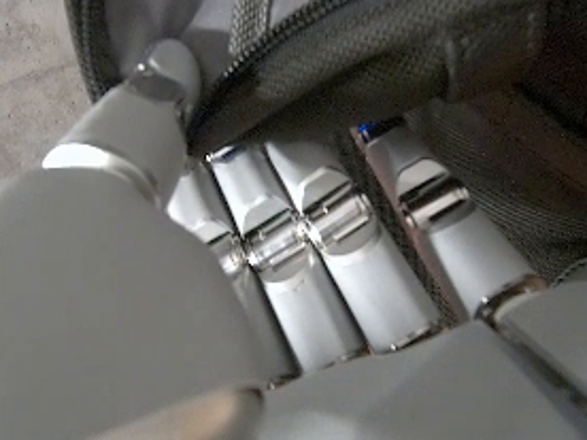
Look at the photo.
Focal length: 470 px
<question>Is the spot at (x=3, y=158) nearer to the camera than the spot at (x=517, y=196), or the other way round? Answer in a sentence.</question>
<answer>Measured from the camera, the closer of the spot at (x=517, y=196) and the spot at (x=3, y=158) is the spot at (x=517, y=196).</answer>
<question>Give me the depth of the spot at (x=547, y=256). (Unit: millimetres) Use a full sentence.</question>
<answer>The distance from the camera to the spot at (x=547, y=256) comes out to 192 mm.</answer>
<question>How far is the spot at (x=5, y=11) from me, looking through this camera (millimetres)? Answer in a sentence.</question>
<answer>The estimated depth of the spot at (x=5, y=11) from the camera is 807 mm.</answer>
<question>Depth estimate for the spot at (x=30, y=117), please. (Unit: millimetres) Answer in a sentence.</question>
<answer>In this image, the depth of the spot at (x=30, y=117) is roughly 913 mm.</answer>
